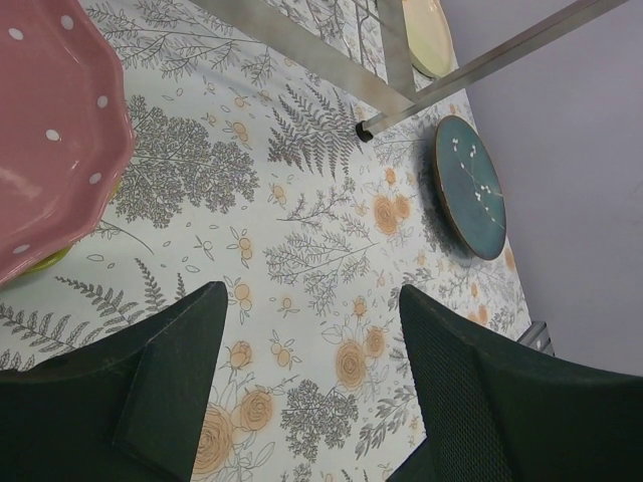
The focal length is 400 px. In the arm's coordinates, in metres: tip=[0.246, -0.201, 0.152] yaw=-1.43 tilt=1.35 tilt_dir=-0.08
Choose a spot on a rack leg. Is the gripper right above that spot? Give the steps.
Rack leg: pixel (402, 96)
Going straight down, the gripper lands at: (154, 331)
Offset right in the picture ≈ 0.159 m
Offset up in the picture ≈ 0.225 m
Picture right, in the arm's axes = (cos(yaw), sin(yaw)) = (cos(-1.43), sin(-1.43)) = (0.140, -0.990)
Picture up, in the arm's axes = (-sin(yaw), cos(yaw)) = (0.990, 0.140)
Move = offset right × picture right + offset up × picture up = 0.159 × (0.140, -0.990) + 0.225 × (0.990, 0.140) = (0.245, -0.126) m
New position = tip + move = (0.246, -0.201) + (0.245, -0.126) = (0.491, -0.327) m
Length of the move = √(0.245² + (-0.126)²) = 0.276 m
Lined up (within 0.02 m)? 0.276 ≥ 0.02, so no
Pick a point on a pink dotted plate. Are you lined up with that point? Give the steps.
Pink dotted plate: pixel (51, 130)
Going straight down, the gripper lands at: (154, 331)
Offset right in the picture ≈ -0.082 m
Offset up in the picture ≈ 0.086 m
Picture right, in the arm's axes = (cos(yaw), sin(yaw)) = (cos(-1.43), sin(-1.43)) = (0.140, -0.990)
Picture up, in the arm's axes = (-sin(yaw), cos(yaw)) = (0.990, 0.140)
Move = offset right × picture right + offset up × picture up = -0.082 × (0.140, -0.990) + 0.086 × (0.990, 0.140) = (0.074, 0.093) m
New position = tip + move = (0.246, -0.201) + (0.074, 0.093) = (0.320, -0.108) m
Length of the move = √(0.074² + 0.093²) = 0.119 m
Lined up (within 0.02 m)? 0.119 ≥ 0.02, so no
